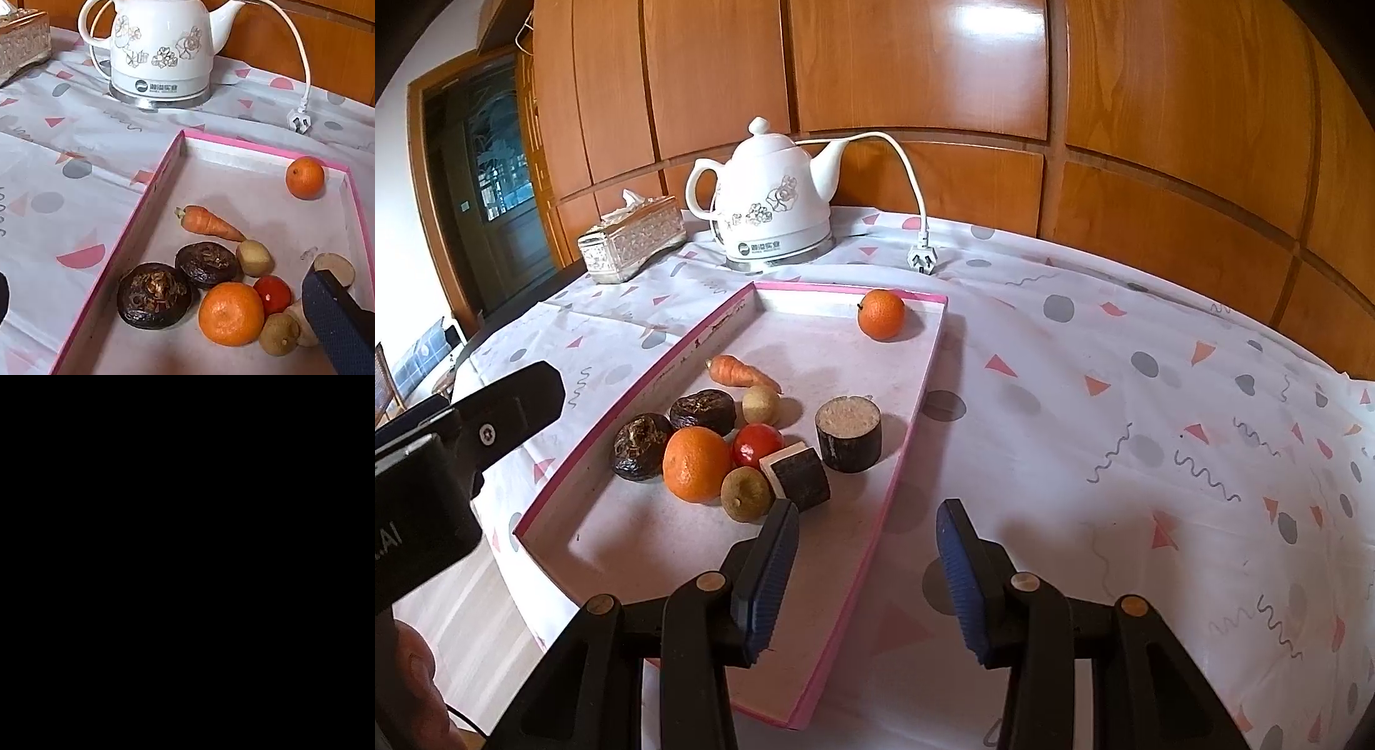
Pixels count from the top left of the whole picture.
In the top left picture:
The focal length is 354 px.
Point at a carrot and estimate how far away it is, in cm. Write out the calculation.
Pixel: (209, 223)
Edges: (177, 215), (235, 227)
Size in pixels = √((235 - 177)² + (227 - 215)²) = 59 px
Physical size ≈ 4.8 cm
Depth = focal length · physical size / size in pixels = 354 · 4.8 / 59 = 28.8 cm
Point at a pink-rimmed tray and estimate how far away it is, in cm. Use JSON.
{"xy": [139, 217], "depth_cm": 26.7}
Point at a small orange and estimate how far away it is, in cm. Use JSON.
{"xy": [304, 177], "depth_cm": 31.0}
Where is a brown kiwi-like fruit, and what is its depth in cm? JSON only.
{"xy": [280, 333], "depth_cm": 18.4}
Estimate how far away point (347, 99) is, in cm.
48.5
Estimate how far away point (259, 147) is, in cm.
35.4
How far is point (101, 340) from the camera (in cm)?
19.8
